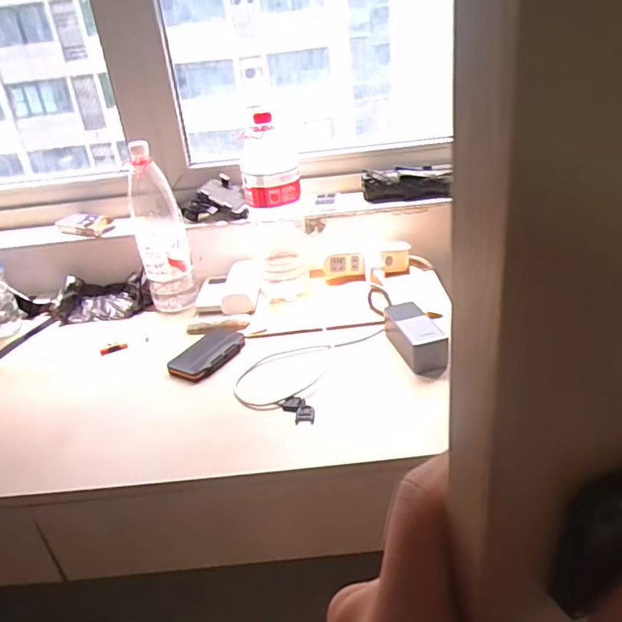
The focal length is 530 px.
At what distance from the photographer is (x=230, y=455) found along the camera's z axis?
84.8 centimetres

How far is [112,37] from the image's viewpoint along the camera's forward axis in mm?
1020

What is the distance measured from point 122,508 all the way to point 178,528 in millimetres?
76

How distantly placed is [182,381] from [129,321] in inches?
10.50

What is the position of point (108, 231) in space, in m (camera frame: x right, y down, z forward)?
(-0.426, -0.167, 1.119)

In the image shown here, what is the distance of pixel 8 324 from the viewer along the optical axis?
1.086 m

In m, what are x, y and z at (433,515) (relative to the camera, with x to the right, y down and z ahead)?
(0.029, 0.047, 0.124)

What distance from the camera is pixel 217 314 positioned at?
1000 mm

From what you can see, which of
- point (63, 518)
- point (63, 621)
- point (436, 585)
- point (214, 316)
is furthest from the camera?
point (63, 621)

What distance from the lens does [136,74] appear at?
1043 mm

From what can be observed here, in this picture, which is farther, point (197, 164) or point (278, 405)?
point (197, 164)

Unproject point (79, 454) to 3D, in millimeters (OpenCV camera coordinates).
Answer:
(-308, 191, 707)

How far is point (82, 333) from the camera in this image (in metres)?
1.045

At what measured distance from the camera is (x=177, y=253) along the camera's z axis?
3.335ft

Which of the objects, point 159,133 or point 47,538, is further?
point 159,133

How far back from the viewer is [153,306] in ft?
3.406

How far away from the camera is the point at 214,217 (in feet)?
3.685

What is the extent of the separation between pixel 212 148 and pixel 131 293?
14.88 inches

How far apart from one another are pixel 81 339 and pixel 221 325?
0.298m

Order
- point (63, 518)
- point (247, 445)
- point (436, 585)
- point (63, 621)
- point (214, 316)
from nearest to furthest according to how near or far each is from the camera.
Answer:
point (436, 585), point (63, 518), point (247, 445), point (214, 316), point (63, 621)

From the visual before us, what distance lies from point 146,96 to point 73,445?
28.26 inches

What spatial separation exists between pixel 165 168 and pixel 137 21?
279mm

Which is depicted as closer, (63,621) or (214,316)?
(214,316)
